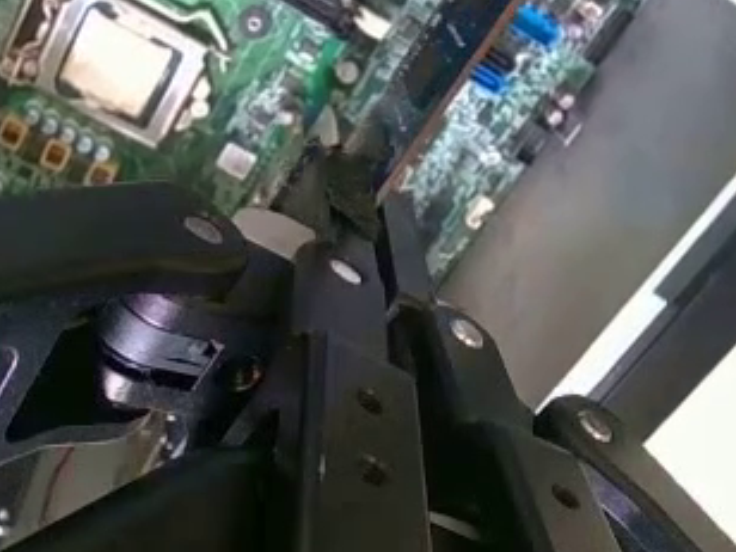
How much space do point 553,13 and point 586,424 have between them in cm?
26.2

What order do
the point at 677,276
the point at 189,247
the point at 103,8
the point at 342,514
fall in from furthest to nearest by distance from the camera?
the point at 103,8 > the point at 677,276 > the point at 189,247 > the point at 342,514

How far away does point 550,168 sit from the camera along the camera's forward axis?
363 millimetres

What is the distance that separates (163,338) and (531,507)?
44mm

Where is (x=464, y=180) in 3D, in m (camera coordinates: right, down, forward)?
(0.038, -0.038, 0.381)

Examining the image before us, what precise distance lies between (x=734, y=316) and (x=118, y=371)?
171 millimetres

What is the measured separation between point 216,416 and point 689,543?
0.054m

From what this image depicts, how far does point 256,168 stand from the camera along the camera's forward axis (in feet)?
1.227

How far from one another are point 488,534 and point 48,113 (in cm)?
30.9

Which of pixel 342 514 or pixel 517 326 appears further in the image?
pixel 517 326

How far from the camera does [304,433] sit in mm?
84

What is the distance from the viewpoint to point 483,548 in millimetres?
90

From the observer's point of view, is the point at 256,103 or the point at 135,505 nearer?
the point at 135,505

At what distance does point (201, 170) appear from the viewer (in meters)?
0.373

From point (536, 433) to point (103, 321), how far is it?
0.053 metres

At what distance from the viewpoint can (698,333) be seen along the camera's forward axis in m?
0.233

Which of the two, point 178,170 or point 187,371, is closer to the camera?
point 187,371

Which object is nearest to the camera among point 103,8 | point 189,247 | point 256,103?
point 189,247

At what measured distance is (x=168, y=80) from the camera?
348mm

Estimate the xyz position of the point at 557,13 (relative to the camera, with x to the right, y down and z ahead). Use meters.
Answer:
(0.070, -0.097, 0.348)

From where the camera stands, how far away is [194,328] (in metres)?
0.106

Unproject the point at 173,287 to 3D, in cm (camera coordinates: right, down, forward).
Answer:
(-2.1, 0.1, 10.2)

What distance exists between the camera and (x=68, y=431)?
0.330 ft
